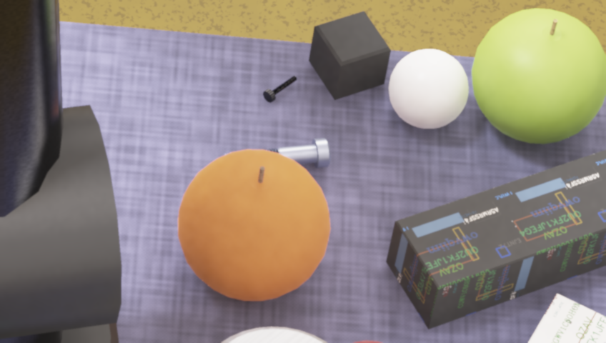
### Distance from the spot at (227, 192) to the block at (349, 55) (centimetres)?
15 centimeters

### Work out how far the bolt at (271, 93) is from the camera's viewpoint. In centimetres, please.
126 centimeters

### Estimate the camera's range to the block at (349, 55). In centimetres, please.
125 centimeters

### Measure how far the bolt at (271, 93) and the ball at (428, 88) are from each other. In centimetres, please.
9 centimeters

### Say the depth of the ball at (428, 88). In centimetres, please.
124 centimeters

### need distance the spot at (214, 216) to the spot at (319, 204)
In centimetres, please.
5 centimeters

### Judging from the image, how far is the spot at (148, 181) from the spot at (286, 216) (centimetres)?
11 centimeters

